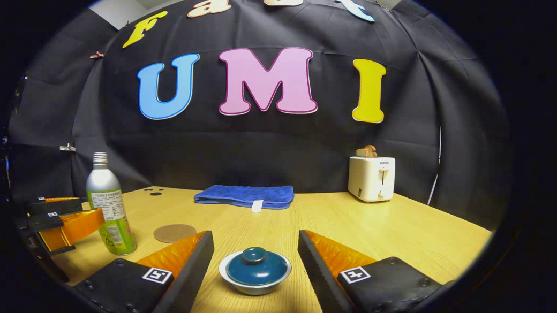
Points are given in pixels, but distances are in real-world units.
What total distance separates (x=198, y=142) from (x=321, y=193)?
1.884ft

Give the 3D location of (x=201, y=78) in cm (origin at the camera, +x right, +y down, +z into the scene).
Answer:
(-29.4, -35.8, 56.6)

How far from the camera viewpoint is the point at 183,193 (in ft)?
2.12

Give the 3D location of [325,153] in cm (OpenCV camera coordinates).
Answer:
(19.2, -1.5, 68.3)

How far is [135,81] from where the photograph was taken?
0.52 meters

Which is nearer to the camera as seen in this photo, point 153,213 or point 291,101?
point 153,213

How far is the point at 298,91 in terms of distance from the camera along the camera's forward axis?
0.60 metres

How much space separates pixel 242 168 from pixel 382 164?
1.731ft

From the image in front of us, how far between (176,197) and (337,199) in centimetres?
63.1

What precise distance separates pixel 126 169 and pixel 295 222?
87.3 cm

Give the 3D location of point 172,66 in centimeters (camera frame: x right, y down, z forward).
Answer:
(-43.3, -44.6, 53.2)

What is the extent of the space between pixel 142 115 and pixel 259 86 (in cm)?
54.9

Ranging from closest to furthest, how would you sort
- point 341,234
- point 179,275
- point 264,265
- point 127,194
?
point 179,275 < point 264,265 < point 341,234 < point 127,194

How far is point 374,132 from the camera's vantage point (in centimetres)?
65.9

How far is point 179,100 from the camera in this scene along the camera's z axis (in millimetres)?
575

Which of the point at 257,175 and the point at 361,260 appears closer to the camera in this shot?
the point at 361,260

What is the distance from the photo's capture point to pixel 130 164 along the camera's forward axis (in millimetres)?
640

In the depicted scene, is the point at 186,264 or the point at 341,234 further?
the point at 341,234

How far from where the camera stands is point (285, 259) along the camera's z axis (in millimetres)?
157

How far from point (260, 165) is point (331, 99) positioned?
41.3 cm

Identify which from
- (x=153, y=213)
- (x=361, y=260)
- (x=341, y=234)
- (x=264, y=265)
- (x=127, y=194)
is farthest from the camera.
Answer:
(x=127, y=194)

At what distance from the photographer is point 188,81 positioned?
1.832 feet

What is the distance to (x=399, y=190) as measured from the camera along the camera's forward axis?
25.42 inches
